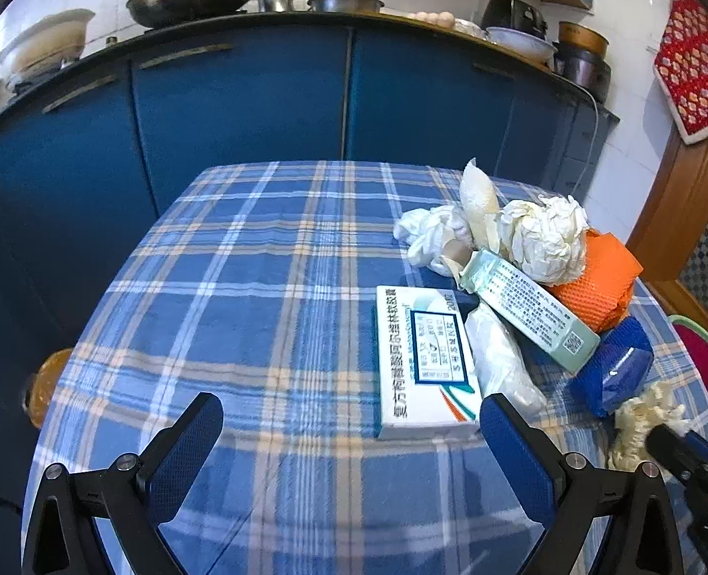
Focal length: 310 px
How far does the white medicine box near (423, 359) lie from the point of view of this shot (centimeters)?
14.7 centimeters
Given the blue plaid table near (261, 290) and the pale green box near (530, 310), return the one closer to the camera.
the pale green box
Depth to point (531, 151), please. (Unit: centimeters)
77.2 centimeters
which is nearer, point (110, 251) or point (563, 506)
point (563, 506)
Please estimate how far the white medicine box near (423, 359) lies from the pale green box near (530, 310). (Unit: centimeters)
6.2 centimeters
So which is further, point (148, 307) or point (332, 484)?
point (148, 307)
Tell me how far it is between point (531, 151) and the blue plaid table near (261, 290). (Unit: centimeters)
94.3 centimeters
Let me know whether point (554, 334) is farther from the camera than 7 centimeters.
yes
